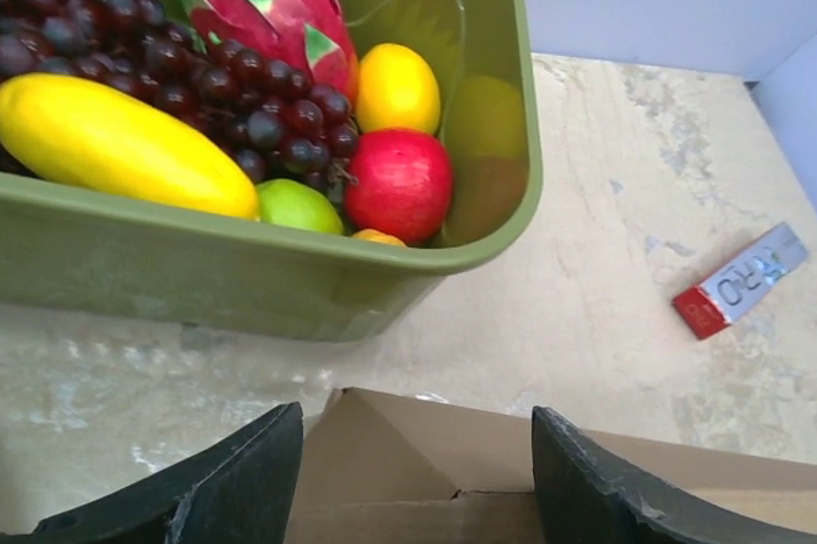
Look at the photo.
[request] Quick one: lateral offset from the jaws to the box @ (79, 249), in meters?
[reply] left: 0.145 meters
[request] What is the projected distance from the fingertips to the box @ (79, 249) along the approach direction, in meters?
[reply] 0.093 meters
